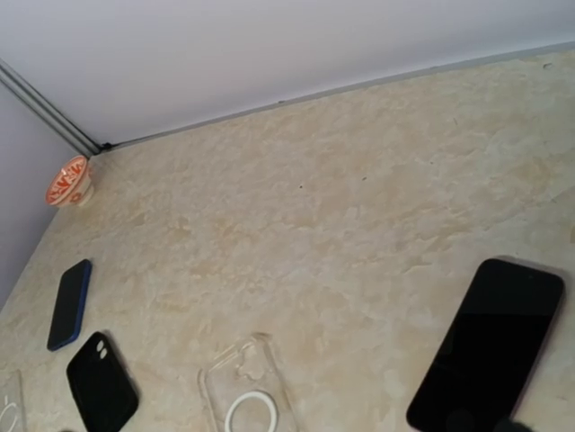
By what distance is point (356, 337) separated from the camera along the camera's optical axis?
0.38 meters

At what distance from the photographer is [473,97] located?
47.2 centimetres

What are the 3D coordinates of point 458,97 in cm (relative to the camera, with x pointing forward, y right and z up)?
(48.5, 19.6, 13.2)

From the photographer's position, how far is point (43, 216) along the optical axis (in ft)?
3.09

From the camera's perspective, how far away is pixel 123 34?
26.82 inches

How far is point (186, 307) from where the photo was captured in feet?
1.71

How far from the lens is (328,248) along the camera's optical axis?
45.9cm

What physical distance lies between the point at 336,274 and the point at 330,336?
0.06 metres

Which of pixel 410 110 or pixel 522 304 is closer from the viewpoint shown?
pixel 522 304

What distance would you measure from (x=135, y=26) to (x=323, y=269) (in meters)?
0.49

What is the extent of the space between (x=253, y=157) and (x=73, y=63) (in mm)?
429

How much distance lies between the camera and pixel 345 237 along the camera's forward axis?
0.46 m

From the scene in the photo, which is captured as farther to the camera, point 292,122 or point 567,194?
point 292,122

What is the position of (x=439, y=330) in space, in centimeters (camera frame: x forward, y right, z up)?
(34.7, 12.4, -9.0)

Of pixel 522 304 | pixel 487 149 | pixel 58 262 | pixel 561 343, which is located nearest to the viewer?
pixel 561 343

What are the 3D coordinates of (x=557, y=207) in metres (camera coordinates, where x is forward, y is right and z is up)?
(0.349, 0.229, 0.007)

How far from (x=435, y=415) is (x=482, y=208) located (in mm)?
186

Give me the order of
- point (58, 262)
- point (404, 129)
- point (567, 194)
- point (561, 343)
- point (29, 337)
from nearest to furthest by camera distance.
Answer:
point (561, 343) → point (567, 194) → point (404, 129) → point (29, 337) → point (58, 262)

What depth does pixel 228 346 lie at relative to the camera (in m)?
0.45

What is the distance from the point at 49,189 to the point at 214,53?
455 millimetres

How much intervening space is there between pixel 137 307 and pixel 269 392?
252 millimetres

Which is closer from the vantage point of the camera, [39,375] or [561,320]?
[561,320]

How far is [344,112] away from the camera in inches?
22.76
